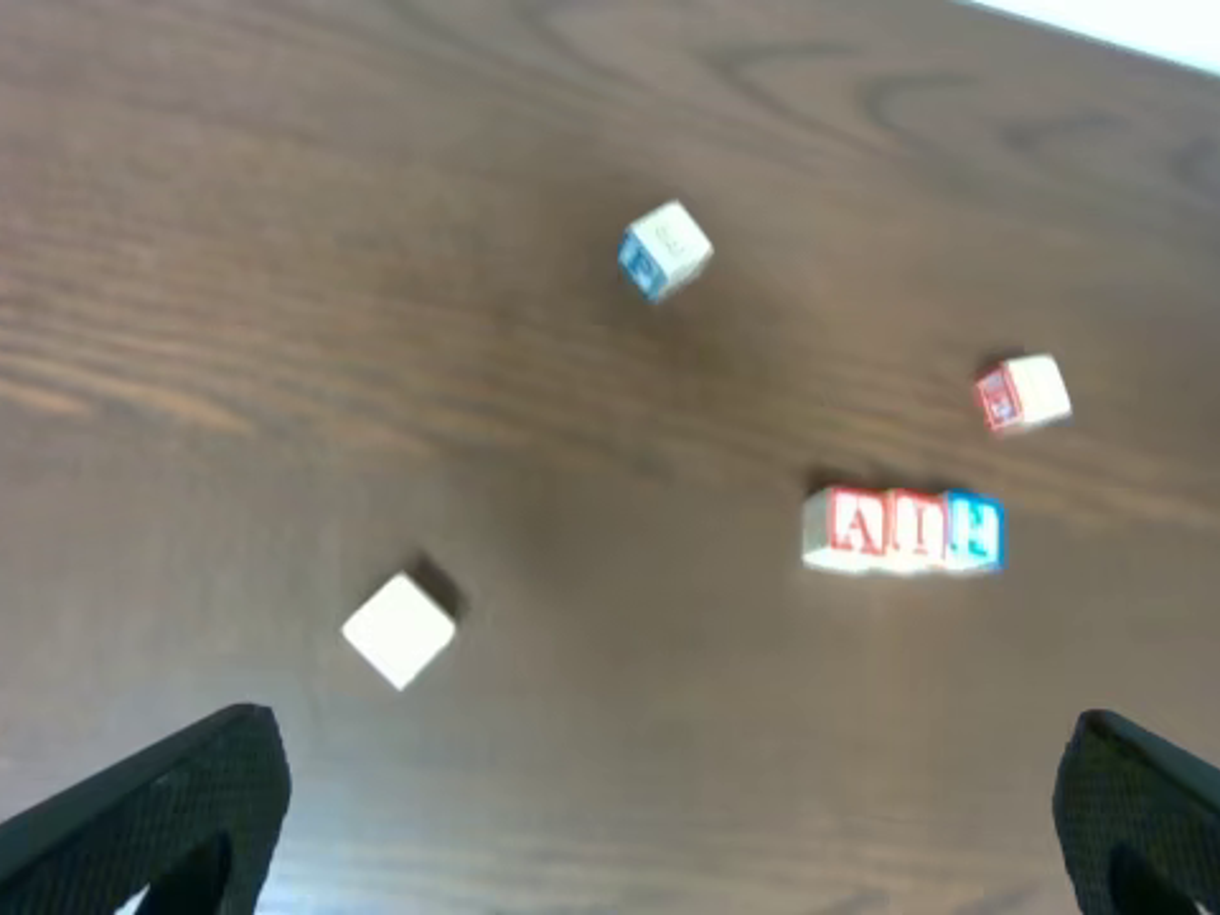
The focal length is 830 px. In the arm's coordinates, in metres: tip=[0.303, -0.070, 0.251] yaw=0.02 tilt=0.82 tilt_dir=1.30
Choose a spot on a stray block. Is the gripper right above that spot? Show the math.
Stray block: pixel (1023, 395)
Spot straight below the gripper: (467, 736)
Offset right in the image ≈ 0.264 m
Offset up in the image ≈ 0.170 m
Image right, in the arm's axes = (cos(yaw), sin(yaw)) = (cos(0.02), sin(0.02)) = (1.000, 0.020)
Image up, in the arm's axes = (-sin(yaw), cos(yaw)) = (-0.020, 1.000)
Move = offset right × image right + offset up × image up = 0.264 × (1.000, 0.020) + 0.170 × (-0.020, 1.000) = (0.261, 0.175) m
New position = tip + move = (0.303, -0.070) + (0.261, 0.175) = (0.564, 0.105) m
Distance to move = √(0.261² + 0.175²) = 0.314 m
Lined up (within 0.02 m)? 0.314 ≥ 0.02, so no
